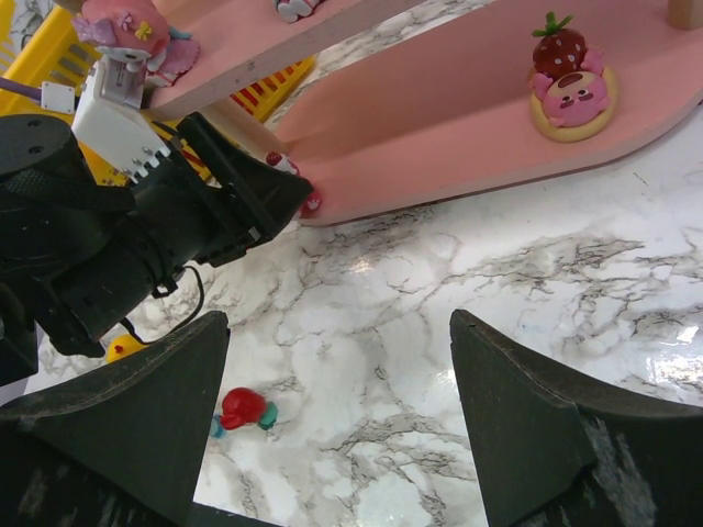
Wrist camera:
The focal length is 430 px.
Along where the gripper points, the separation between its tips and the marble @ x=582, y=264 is 0.106m.
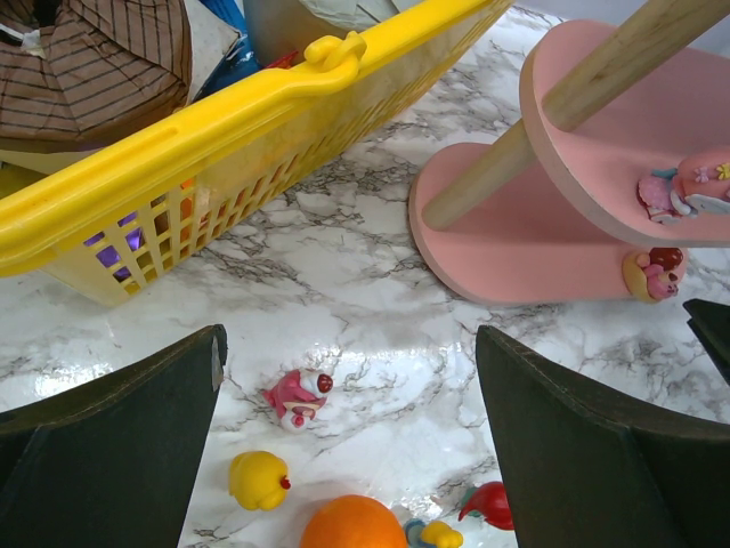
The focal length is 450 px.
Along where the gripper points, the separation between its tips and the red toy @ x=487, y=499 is 0.014m.
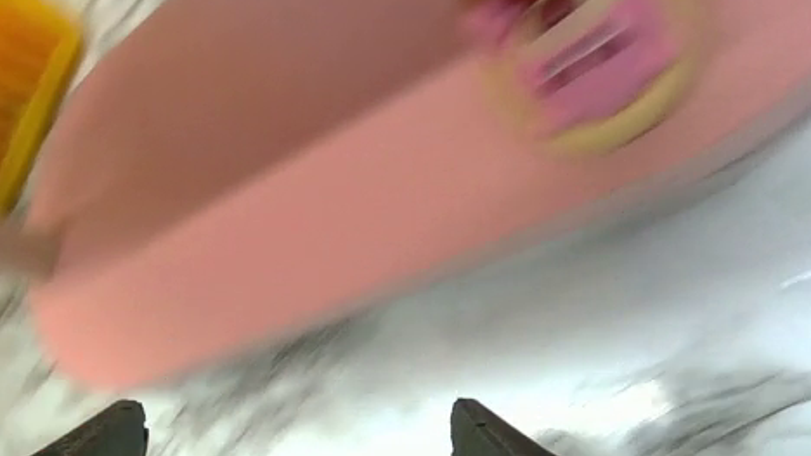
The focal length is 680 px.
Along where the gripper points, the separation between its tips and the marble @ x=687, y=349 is 0.035m.
